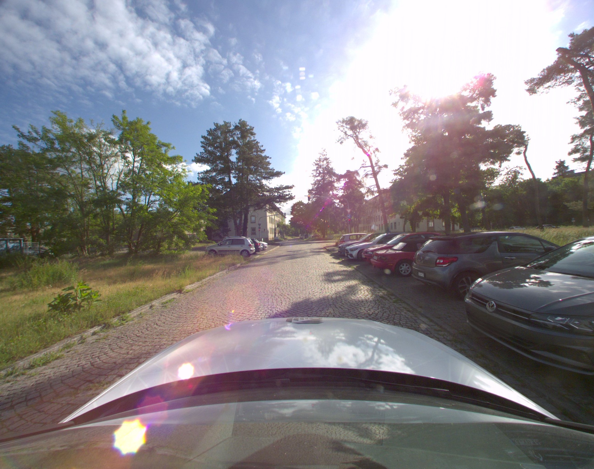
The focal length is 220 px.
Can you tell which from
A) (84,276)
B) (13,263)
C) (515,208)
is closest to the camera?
(84,276)

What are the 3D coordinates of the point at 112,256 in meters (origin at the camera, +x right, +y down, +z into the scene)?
(-12.50, 1.53, 14.69)

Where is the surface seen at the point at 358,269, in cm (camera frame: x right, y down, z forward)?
(245, 154, 954)

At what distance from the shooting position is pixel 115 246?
638 inches

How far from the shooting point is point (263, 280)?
7.59 metres

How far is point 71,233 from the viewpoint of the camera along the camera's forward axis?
14.6 metres

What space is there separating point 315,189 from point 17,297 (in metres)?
58.1

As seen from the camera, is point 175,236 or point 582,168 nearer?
point 175,236

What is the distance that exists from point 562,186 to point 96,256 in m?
117

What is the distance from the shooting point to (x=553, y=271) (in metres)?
2.92

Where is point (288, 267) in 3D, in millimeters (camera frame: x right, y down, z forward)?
(-581, 1568, 10202)

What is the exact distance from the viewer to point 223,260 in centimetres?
1268

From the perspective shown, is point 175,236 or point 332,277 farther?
point 175,236

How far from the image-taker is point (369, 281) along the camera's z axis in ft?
23.9

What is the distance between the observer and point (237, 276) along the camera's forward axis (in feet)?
28.9

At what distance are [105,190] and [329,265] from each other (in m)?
16.5

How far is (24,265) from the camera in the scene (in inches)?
424

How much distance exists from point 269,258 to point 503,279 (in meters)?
13.3

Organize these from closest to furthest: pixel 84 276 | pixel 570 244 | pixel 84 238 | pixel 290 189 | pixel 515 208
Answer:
1. pixel 570 244
2. pixel 84 276
3. pixel 84 238
4. pixel 290 189
5. pixel 515 208

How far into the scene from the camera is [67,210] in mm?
13624

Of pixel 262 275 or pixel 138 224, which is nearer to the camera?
pixel 262 275

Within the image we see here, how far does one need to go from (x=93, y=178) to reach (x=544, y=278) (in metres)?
25.5

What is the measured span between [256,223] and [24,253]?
5373 cm
